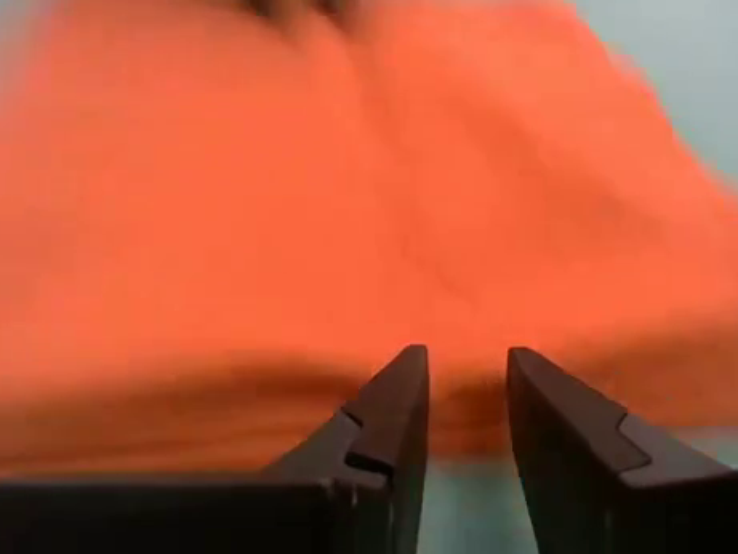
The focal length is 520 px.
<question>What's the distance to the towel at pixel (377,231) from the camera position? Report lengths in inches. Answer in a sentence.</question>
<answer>The range from the camera to the towel at pixel (377,231) is 5.5 inches.</answer>
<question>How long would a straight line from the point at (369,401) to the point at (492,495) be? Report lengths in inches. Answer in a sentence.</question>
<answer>The direct distance between the point at (369,401) and the point at (492,495) works out to 2.2 inches.</answer>
